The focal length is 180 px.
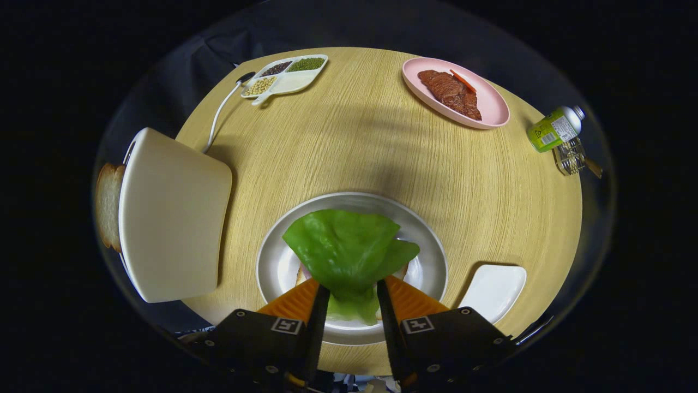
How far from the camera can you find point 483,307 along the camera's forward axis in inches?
6.47

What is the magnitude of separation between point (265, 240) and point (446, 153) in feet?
0.843

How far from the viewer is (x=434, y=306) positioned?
83 millimetres

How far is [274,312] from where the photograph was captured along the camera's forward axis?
0.079m

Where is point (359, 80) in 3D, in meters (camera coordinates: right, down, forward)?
(0.009, -0.251, 0.247)

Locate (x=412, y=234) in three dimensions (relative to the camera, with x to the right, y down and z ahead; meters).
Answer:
(0.062, 0.038, 0.182)

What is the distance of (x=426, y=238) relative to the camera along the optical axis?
6.86 inches

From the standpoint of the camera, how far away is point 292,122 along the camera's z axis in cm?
23.3

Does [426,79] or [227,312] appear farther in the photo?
[426,79]

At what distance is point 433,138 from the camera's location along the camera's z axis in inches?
8.63

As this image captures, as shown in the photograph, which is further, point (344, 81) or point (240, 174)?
point (344, 81)

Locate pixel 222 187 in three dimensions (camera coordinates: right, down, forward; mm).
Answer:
(-171, -25, 185)

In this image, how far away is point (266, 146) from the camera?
0.747ft

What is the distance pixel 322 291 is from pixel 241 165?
0.756ft

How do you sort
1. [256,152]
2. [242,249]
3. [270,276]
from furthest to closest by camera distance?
[256,152] → [242,249] → [270,276]

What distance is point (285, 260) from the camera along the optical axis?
18.3cm

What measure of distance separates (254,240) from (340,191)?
137mm

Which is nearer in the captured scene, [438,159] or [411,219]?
[411,219]

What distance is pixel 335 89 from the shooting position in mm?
243

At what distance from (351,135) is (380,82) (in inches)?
5.85

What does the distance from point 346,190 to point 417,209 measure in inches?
3.48

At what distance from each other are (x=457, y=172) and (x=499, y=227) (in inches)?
4.40

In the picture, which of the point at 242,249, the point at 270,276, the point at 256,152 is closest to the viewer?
the point at 270,276
